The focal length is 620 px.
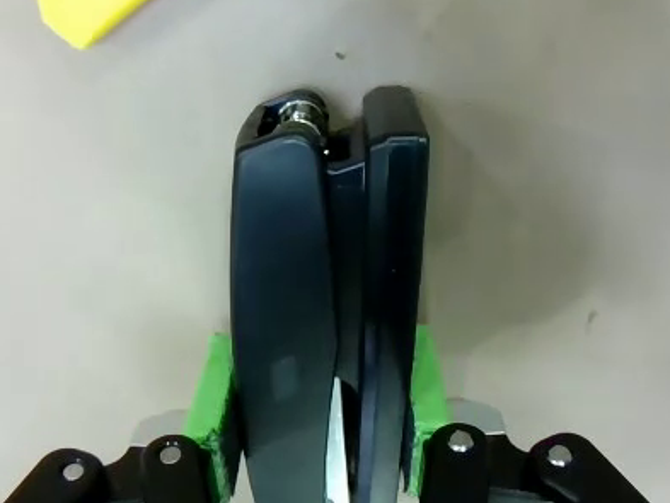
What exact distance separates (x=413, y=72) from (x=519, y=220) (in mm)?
42

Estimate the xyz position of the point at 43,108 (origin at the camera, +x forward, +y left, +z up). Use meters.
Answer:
(0.130, 0.068, 0.033)

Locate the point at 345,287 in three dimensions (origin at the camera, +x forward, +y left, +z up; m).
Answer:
(0.113, -0.002, -0.007)

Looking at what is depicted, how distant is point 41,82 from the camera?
0.128m

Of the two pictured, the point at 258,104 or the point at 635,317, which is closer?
the point at 258,104

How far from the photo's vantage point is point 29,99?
129mm

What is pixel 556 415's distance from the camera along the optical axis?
0.167 m

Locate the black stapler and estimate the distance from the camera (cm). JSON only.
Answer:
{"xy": [326, 237], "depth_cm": 10.6}

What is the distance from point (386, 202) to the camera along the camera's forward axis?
0.335 feet

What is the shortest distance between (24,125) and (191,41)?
48 millimetres

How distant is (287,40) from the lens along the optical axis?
12.1cm

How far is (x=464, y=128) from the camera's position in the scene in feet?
0.422

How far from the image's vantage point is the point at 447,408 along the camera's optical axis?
115 millimetres

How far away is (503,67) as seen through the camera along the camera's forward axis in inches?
4.80

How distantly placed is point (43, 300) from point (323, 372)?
0.087 metres

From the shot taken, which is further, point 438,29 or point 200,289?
point 200,289

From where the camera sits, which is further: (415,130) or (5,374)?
(5,374)

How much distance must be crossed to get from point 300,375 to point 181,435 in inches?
1.04
